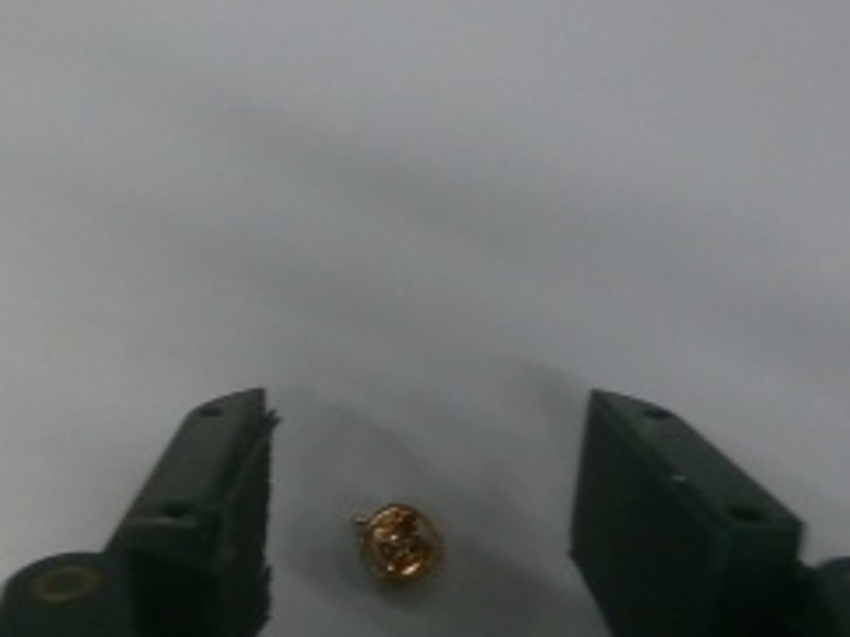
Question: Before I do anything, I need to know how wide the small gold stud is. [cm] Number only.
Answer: 1.2

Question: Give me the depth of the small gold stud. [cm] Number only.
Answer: 11.7

